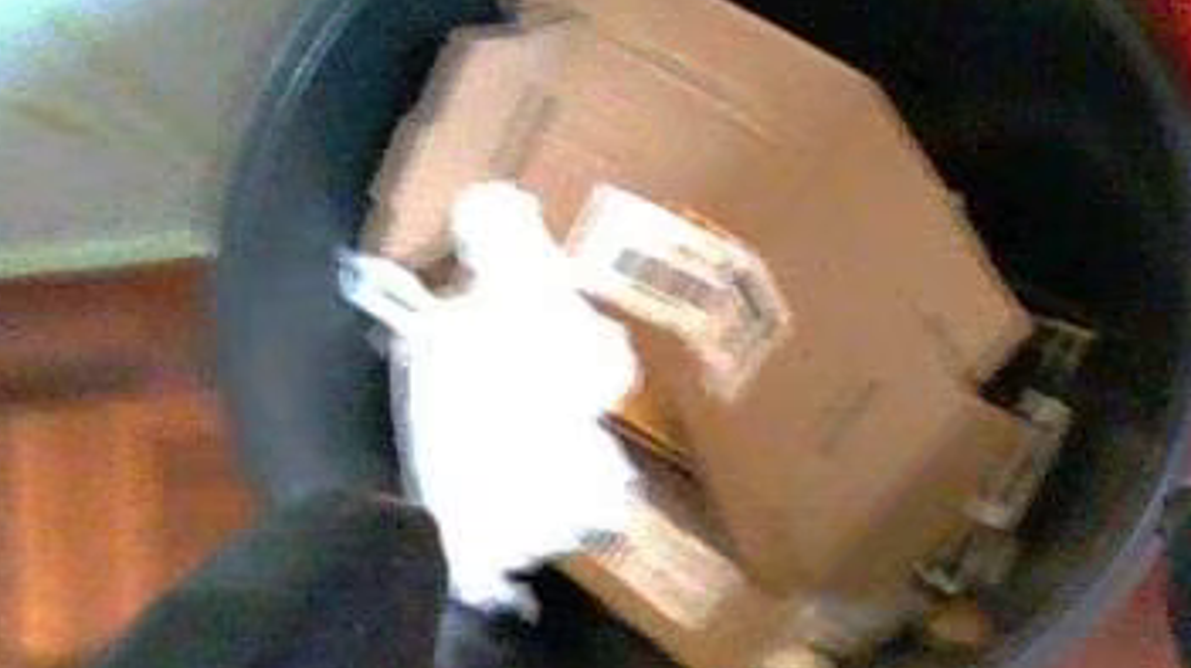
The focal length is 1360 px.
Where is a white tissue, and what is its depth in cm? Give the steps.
Pixel: (507, 371)
Opposite edges: (402, 441), (629, 350)
Size in the image = √((629 - 402)² + (441 - 350)²) = 245 px
True size ≈ 8.9 cm
Distance from the camera = focal length × true size / size in the image = 1360 × 8.9 / 245 = 49.4 cm
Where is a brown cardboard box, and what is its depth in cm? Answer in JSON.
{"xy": [846, 456], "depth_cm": 47.4}
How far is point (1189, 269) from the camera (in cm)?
37.3
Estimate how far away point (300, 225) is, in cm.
43.6
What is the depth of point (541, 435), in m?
0.500
